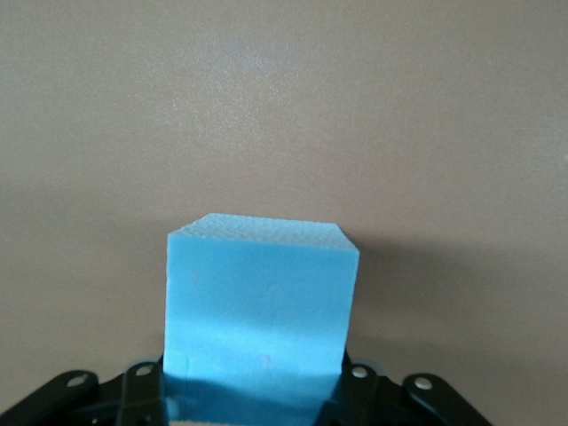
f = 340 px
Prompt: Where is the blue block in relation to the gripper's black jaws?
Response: The blue block is between the two black jaws.

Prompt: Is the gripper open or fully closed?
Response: The gripper is at least partly open, as its jaws are apart.

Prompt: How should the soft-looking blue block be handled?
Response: Gently, to avoid denting it

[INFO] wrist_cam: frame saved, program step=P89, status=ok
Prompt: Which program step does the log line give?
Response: P89

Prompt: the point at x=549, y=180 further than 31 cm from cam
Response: Nope

